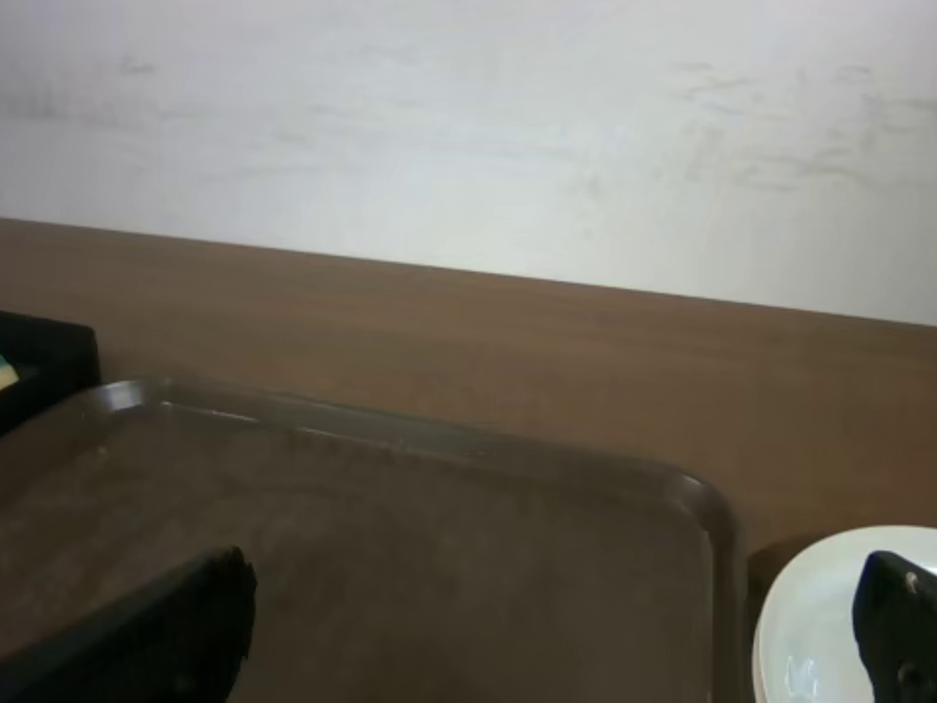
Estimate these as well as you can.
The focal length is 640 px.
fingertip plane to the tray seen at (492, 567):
165 millimetres
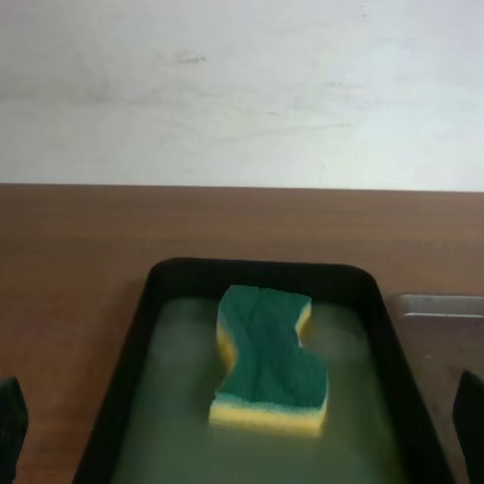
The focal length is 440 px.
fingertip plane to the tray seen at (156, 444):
111 millimetres
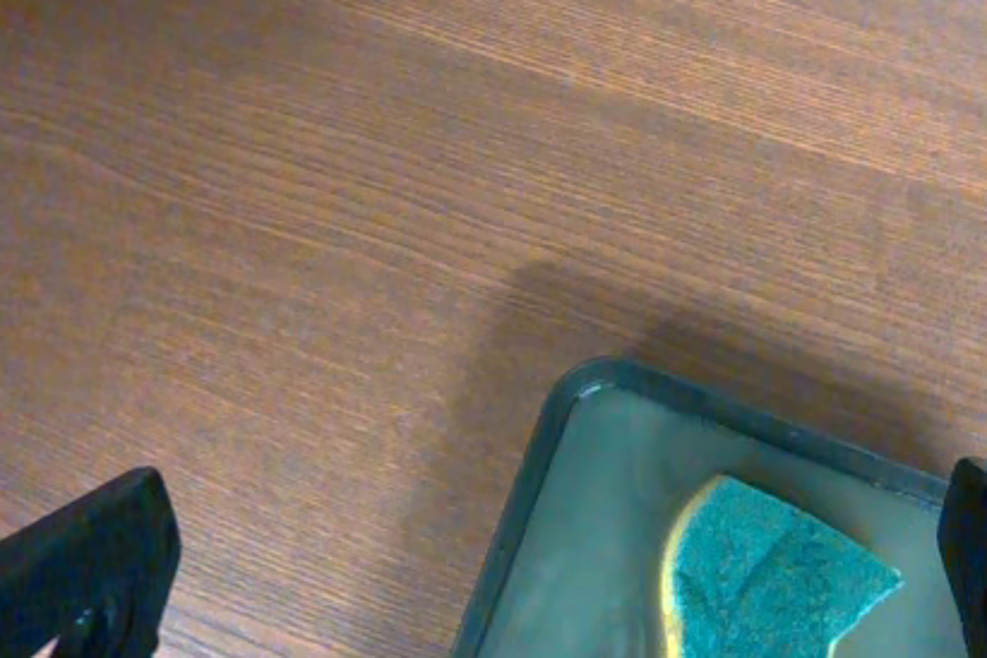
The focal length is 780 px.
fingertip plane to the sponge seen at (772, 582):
115 millimetres
